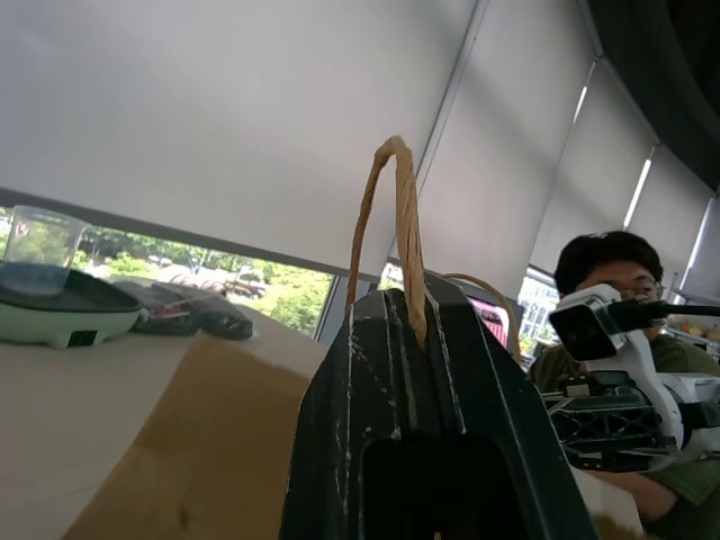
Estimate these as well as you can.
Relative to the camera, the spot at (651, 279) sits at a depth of 91.6 centimeters.
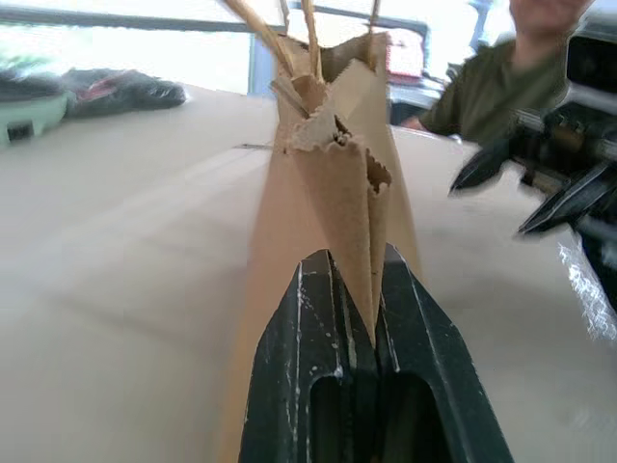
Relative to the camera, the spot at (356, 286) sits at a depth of 6.7 centimeters.
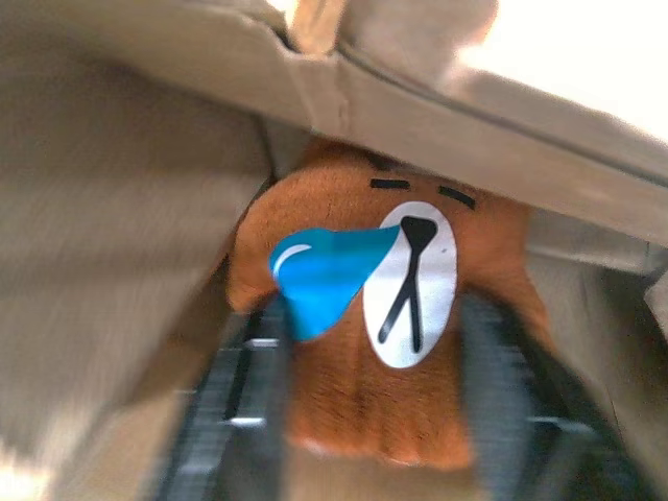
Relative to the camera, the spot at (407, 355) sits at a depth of 9.8 centimeters.
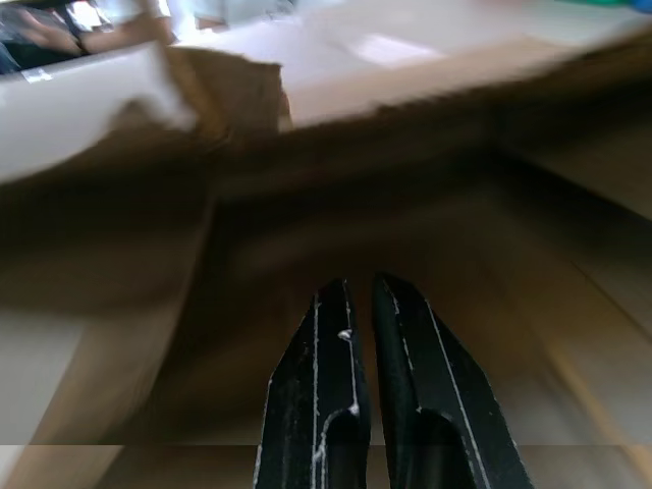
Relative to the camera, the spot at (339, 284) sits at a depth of 8.4 centimeters.
